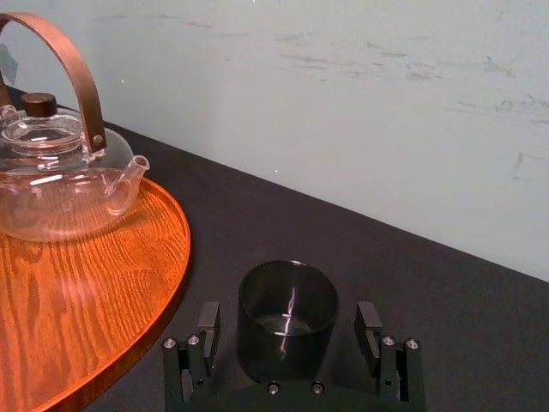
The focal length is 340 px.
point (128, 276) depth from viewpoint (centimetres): 29.3
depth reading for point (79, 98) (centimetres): 26.8
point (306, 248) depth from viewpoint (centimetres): 35.4
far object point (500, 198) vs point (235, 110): point (235, 110)
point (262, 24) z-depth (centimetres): 38.1
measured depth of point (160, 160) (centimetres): 50.3
